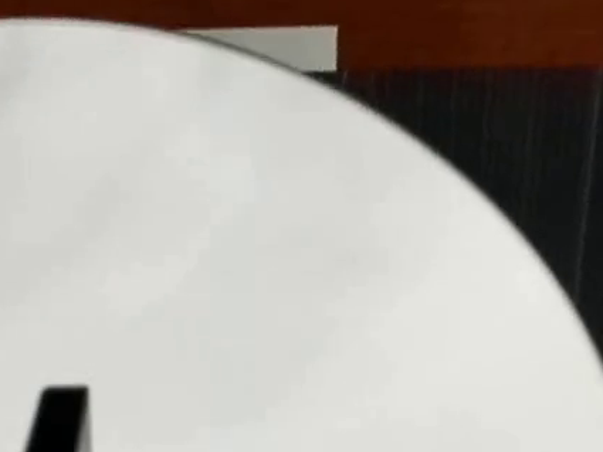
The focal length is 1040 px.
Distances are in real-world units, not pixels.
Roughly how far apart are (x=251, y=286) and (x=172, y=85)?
0.106m

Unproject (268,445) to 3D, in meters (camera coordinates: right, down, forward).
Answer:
(-0.017, 0.115, 0.536)

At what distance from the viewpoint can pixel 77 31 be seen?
46.9 centimetres

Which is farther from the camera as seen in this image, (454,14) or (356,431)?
(454,14)

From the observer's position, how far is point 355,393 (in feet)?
1.752

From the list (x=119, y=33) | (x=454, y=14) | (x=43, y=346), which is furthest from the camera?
(x=454, y=14)

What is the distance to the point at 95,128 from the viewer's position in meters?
0.482

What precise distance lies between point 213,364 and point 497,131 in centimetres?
92.6

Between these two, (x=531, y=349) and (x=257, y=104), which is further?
(x=531, y=349)

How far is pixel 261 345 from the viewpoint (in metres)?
0.522

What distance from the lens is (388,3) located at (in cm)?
131.2

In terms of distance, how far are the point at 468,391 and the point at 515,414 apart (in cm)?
2.8

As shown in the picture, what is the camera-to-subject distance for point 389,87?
1.353 meters

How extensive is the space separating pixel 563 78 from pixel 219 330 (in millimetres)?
956

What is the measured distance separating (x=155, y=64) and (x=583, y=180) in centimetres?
102.3

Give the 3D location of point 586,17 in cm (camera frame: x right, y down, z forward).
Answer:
(34.1, -25.1, 134.6)

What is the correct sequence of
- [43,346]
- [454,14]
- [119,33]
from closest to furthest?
[119,33] → [43,346] → [454,14]

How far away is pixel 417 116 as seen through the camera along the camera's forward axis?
1.366 metres

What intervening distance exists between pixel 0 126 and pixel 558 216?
1.054 metres

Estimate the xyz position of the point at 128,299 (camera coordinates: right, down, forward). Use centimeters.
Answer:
(-8.6, 3.6, 50.7)

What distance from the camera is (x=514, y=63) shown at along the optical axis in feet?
4.428

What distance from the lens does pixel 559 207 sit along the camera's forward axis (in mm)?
1417

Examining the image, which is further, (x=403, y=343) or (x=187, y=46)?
(x=403, y=343)
